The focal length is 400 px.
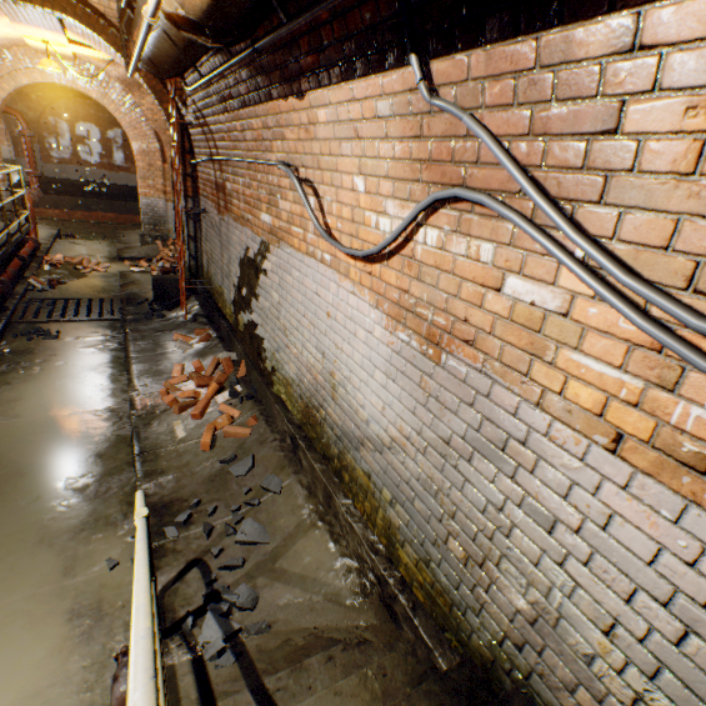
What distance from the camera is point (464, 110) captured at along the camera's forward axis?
161cm

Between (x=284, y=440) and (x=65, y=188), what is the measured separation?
26240mm

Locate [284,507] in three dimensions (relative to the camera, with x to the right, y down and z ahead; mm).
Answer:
(-588, 1340, 3413)

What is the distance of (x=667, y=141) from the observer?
40.8 inches

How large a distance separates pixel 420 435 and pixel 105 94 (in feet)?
44.8

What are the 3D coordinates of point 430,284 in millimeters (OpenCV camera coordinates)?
(395, -344, 2028)

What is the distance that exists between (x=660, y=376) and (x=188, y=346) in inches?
246

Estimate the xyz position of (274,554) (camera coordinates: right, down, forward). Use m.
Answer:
(-0.61, 1.58, 3.09)

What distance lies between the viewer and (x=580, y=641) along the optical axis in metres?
1.46

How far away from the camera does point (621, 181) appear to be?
3.81 ft

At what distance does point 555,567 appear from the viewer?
1535mm

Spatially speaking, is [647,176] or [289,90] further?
[289,90]

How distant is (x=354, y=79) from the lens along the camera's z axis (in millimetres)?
2201

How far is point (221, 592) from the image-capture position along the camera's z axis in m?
2.77

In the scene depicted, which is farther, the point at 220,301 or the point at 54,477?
the point at 220,301

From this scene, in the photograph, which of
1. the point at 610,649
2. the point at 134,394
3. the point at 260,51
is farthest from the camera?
the point at 134,394

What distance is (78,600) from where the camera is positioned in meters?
2.87

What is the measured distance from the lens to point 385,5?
176 cm

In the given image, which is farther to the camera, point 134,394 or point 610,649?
point 134,394

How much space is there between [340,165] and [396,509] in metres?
2.26

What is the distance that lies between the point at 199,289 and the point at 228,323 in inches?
88.1

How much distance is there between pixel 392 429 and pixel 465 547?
2.60 ft

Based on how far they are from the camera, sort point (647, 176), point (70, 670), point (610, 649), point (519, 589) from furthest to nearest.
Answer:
point (70, 670) → point (519, 589) → point (610, 649) → point (647, 176)
